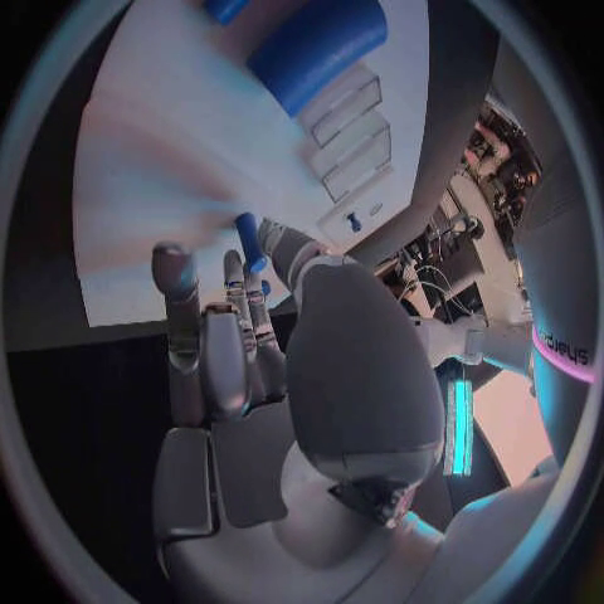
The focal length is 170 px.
If I'm looking through this camera, how far away is the spot at (208, 208)? Round it. -> 0.11 meters
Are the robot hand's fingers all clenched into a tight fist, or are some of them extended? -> Some of the fingers are extended rather than clenched into a fist.
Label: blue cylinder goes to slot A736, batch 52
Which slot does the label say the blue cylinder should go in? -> Slot A736
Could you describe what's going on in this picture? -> A grey robotic hand reaches toward a white surface, with a small blue cylindrical piece at its fingertips. Larger blue objects and some pale, block-like shapes sit on the surface, and a cluttered area with cables is visible off to the side. The whole view is curved and framed by a round lens edge.
Depth to the spot at (307, 217), please. Round it. -> 0.18 meters
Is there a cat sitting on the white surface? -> No, there is no cat on the white surface.
Let me know the depth of the spot at (312, 167). Round it. -> 0.13 meters
whats closer to the camera the peg located at (251, 240) or the spot at (339, 246) -> The peg located at (251, 240)
